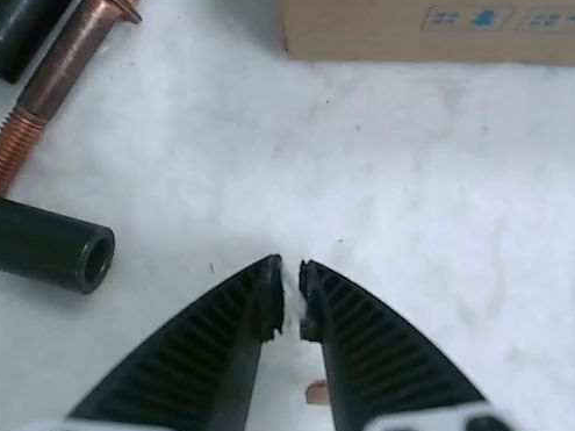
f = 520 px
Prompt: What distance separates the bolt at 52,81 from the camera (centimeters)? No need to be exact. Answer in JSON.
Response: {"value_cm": 15}

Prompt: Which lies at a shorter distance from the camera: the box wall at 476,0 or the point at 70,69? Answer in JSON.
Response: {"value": "box wall at 476,0"}

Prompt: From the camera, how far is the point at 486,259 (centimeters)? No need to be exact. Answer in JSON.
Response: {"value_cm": 15}

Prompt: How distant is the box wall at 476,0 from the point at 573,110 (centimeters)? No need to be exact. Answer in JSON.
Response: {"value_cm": 5}

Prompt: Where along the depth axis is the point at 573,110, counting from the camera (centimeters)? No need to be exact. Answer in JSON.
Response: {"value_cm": 16}

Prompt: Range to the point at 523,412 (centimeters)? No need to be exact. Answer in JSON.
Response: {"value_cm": 15}

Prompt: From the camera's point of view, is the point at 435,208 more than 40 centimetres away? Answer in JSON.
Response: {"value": false}

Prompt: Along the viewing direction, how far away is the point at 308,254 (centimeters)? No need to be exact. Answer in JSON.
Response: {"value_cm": 15}

